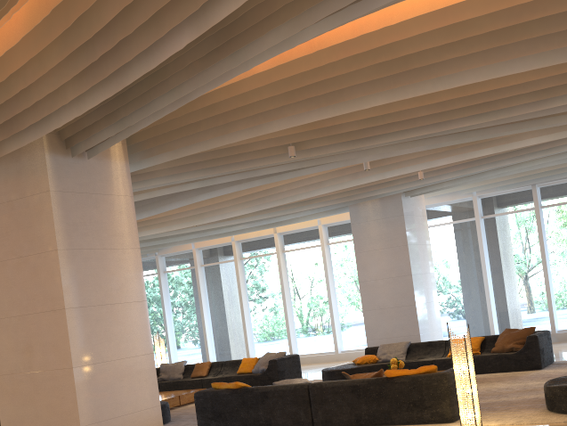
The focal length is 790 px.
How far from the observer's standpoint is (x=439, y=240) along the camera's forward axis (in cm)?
1864

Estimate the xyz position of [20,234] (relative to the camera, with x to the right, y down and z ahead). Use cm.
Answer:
(-285, 25, 876)

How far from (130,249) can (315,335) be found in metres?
11.7

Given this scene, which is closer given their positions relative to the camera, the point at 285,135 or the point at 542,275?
the point at 285,135

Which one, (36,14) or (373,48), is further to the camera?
(373,48)

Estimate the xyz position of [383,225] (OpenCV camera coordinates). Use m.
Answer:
(2.09, 0.25, 16.52)

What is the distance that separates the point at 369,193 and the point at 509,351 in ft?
14.1

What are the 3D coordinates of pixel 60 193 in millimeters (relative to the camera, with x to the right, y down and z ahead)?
(-2365, -192, 8633)

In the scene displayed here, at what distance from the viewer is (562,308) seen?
17032mm

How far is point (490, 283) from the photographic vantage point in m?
17.9

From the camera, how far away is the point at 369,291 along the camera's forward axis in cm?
1664

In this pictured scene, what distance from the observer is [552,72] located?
884 cm

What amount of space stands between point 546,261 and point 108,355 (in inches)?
447

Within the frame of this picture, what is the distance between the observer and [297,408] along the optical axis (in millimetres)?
9818

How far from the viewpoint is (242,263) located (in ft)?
71.2

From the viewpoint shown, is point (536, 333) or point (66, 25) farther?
point (536, 333)

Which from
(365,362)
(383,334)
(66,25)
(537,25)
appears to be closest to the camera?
(66,25)

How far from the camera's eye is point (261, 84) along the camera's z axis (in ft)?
26.9

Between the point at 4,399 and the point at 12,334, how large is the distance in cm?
76

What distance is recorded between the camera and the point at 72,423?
27.2ft

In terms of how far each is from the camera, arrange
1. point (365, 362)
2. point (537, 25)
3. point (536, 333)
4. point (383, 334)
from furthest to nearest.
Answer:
point (383, 334), point (365, 362), point (536, 333), point (537, 25)

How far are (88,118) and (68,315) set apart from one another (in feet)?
6.70

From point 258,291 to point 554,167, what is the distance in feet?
28.4
